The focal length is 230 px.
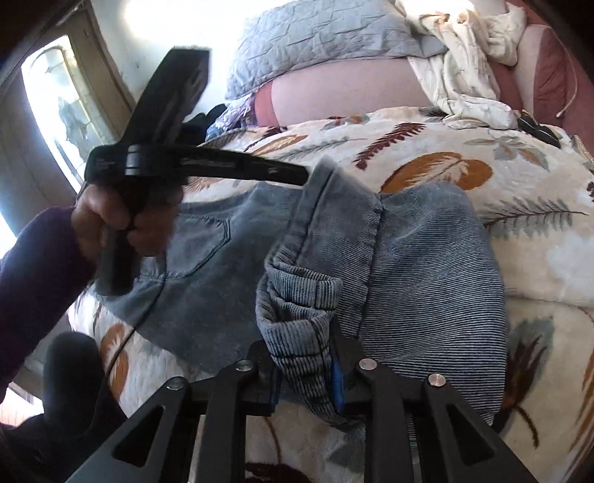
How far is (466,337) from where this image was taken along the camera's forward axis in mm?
84

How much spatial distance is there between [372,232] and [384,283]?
39 mm

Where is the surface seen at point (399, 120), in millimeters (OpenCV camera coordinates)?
(213, -305, 392)

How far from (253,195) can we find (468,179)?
0.269 metres

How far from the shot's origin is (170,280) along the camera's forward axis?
0.211 meters

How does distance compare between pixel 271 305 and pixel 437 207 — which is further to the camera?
pixel 437 207

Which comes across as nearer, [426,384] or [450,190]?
[426,384]

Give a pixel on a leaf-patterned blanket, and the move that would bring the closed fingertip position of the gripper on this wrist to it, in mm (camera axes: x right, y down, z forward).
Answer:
(464, 149), offset (251, -210, 123)

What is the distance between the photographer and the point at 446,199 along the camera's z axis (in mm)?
139

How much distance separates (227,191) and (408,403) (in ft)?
1.360

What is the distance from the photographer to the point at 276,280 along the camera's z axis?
10.6cm

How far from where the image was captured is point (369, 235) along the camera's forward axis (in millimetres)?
146

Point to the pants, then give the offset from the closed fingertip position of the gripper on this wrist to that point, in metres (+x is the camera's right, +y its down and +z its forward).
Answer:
(401, 260), offset (0.061, -0.037, 0.001)

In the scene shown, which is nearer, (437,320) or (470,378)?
(470,378)

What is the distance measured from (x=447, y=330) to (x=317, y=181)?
125 mm

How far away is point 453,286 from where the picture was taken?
104 millimetres

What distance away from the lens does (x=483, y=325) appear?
3.24 inches

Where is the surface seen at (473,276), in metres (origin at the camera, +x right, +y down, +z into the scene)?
(0.096, 0.008, 0.100)

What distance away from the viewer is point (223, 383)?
0.063 metres
